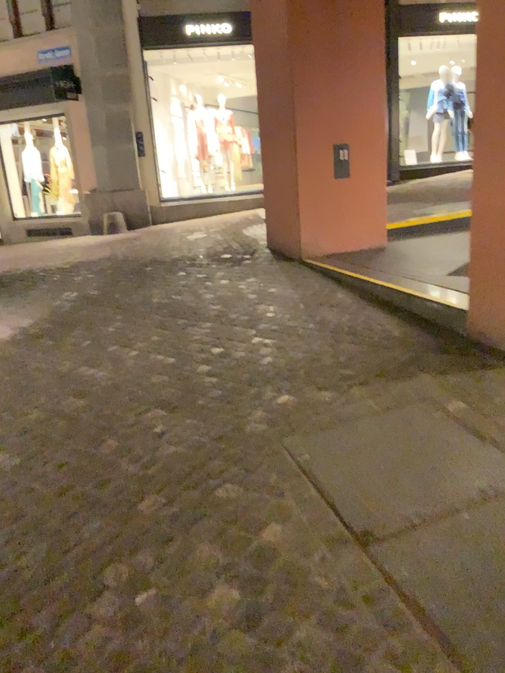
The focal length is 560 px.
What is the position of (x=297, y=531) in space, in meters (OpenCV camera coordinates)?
(0.16, 0.69, 1.90)

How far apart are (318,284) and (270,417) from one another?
219 cm

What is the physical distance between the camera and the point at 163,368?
3.42 m

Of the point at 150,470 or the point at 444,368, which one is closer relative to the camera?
the point at 150,470

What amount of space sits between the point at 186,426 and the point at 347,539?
43.2 inches

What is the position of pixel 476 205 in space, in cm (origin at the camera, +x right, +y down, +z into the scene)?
(117, -65, 293)

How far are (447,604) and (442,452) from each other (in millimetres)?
752

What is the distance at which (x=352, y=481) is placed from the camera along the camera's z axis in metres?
2.11

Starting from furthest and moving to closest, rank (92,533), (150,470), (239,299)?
(239,299)
(150,470)
(92,533)

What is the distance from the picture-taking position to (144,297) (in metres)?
4.96

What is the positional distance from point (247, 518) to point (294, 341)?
1624 millimetres

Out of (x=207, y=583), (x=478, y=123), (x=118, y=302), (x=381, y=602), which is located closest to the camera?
(x=381, y=602)

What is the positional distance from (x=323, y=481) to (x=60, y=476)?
1.16 meters

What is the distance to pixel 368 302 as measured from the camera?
402 cm

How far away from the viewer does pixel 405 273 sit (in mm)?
4375

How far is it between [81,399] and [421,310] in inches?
85.4

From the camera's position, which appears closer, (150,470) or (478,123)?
(150,470)

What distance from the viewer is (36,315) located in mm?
4879

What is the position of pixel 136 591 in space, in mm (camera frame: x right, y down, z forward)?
(-356, 817, 1744)

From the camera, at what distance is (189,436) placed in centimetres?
261

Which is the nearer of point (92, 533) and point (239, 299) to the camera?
point (92, 533)

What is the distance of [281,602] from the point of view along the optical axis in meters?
1.63

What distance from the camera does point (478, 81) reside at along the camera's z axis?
2775 mm
